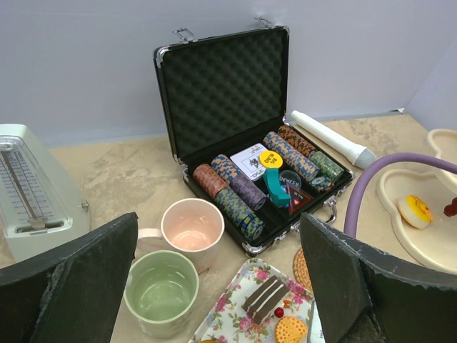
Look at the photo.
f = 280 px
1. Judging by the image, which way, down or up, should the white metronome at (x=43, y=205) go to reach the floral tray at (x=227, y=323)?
down
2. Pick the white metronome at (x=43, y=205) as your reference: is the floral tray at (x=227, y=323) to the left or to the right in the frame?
right
